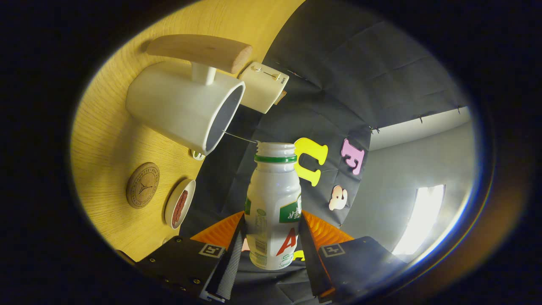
Prompt: distance camera the white bottle at x=273, y=203
Report lengths in cm. Answer in a sentence.
Response: The white bottle at x=273, y=203 sits about 10.2 cm away.

Prompt: What is the depth value of the cream-coloured box-shaped appliance at x=263, y=87 in cm? Tell me briefly.
Response: Looks like 50.4 cm.

Prompt: Find the distance between pixel x=377, y=158 and the camera. Report lengths in cm. Tell me briefly.
Response: Maybe 220.9 cm.

